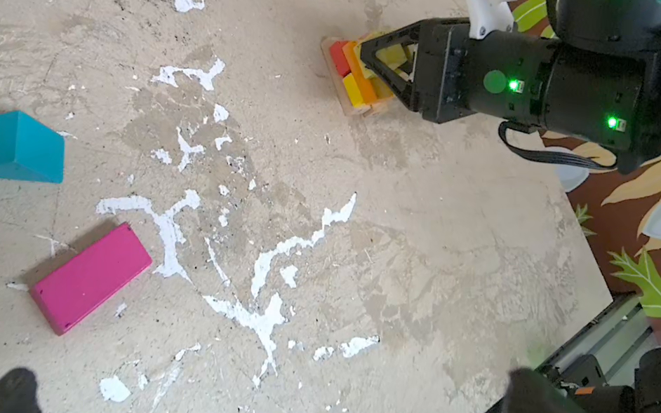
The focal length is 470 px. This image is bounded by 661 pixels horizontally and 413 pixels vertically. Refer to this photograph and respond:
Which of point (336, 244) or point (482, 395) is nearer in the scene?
point (336, 244)

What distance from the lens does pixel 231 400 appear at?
31.2 centimetres

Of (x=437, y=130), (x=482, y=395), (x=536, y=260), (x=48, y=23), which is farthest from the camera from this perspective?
(x=536, y=260)

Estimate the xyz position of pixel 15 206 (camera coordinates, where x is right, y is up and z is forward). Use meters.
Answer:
(-0.180, 0.000, 0.251)

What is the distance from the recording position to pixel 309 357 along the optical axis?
1.177 feet

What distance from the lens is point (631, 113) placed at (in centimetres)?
28.5

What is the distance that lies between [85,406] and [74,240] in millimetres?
84

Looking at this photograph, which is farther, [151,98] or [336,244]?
[336,244]

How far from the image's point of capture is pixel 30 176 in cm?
25.1

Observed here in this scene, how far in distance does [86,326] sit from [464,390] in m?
0.330

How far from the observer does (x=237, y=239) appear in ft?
1.128

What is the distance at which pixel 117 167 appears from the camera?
0.296 m

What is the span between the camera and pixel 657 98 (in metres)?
0.284

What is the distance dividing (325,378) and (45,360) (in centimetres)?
19.0

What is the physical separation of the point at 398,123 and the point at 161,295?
31.1 centimetres

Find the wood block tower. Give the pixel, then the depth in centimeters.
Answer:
[359,79], 43.8 centimeters

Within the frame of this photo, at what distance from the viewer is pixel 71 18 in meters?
0.298

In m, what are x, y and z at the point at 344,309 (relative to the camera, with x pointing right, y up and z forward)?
(0.008, -0.073, 0.393)
